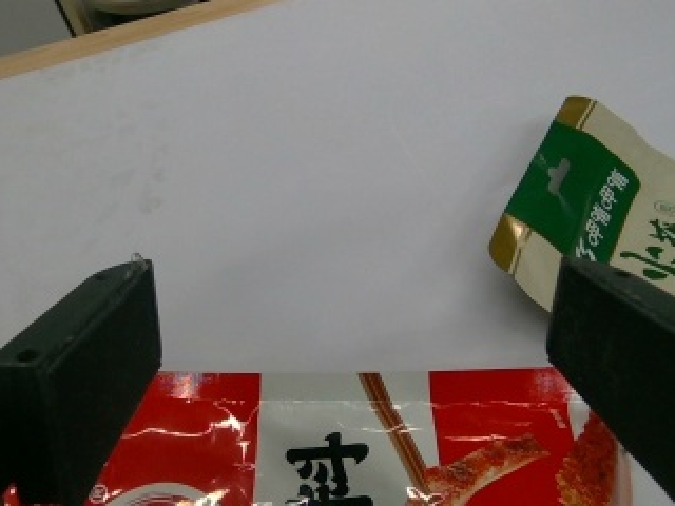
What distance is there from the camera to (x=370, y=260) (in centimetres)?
20.6

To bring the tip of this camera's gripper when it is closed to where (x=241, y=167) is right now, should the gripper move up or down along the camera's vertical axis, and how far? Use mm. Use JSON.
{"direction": "up", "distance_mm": 54}

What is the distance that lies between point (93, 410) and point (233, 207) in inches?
6.59

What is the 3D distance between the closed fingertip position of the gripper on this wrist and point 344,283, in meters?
0.085

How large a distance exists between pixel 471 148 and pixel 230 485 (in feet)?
0.652

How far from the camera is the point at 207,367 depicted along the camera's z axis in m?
0.176

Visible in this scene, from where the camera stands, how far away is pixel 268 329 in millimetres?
186

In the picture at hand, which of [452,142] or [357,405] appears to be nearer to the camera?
[357,405]

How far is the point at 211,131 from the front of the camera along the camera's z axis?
0.268 metres

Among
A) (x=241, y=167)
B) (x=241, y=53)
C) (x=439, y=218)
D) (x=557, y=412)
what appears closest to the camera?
(x=557, y=412)

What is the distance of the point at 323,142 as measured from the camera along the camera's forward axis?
0.259 m

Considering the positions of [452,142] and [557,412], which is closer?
[557,412]

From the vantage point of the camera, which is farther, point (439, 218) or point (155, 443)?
point (439, 218)

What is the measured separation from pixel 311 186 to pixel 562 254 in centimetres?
11.9

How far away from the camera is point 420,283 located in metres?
0.198

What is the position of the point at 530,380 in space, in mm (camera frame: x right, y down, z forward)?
(62, 41, 151)

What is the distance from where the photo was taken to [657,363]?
0.245ft

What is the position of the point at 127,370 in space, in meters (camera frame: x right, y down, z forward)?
(-0.038, 0.021, 0.081)

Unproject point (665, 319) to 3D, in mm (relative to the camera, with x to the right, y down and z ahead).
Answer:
(51, 10, 74)

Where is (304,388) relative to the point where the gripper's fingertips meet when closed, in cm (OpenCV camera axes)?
(-1.3, 4.0, 4.5)

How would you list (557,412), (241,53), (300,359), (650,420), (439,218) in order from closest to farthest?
(650,420) → (557,412) → (300,359) → (439,218) → (241,53)

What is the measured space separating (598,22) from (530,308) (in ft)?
0.824

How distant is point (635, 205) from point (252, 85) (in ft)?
0.740

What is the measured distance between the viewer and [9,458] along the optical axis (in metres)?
0.061

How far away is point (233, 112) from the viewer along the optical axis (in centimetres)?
27.9

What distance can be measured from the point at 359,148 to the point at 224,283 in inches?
4.26

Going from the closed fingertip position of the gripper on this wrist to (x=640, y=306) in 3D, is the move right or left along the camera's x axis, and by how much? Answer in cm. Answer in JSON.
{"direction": "right", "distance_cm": 4.8}
